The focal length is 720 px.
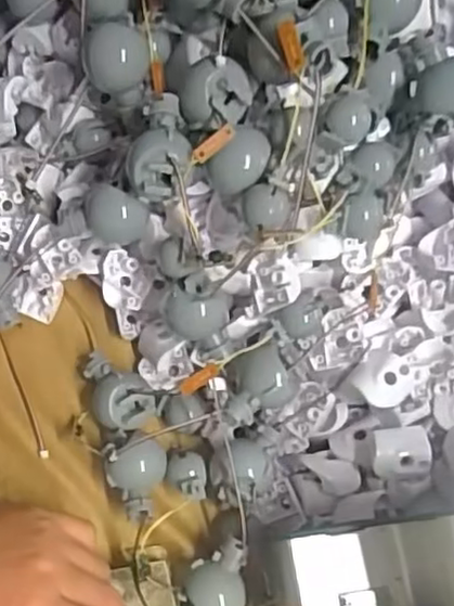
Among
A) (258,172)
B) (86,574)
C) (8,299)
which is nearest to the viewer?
(86,574)

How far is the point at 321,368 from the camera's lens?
0.428 meters

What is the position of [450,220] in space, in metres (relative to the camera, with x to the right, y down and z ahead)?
(0.124, -0.044, 0.445)

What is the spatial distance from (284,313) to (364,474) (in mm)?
106

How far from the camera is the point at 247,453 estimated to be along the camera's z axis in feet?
1.346

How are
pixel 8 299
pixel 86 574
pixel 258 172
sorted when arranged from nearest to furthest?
pixel 86 574, pixel 258 172, pixel 8 299

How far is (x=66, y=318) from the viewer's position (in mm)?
470

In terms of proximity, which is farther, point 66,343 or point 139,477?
point 66,343

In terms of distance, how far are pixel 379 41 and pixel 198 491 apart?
26.6cm

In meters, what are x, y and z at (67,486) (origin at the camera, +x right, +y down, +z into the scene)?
(-0.098, 0.114, 0.428)

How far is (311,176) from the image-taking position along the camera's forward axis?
1.340 ft

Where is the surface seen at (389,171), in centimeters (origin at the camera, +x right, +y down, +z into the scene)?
(8.6, -6.9, 42.4)

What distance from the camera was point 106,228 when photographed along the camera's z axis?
1.378 feet

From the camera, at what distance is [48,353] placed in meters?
0.459

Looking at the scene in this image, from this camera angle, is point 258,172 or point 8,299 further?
point 8,299

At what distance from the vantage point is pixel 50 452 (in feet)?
1.417

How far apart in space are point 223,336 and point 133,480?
0.099 meters

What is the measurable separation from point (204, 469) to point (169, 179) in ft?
0.540

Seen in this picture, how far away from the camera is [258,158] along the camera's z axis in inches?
16.08

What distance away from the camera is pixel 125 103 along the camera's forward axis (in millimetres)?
429

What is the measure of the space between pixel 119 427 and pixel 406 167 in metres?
0.217

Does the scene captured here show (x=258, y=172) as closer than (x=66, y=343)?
Yes

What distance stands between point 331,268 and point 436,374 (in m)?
0.085
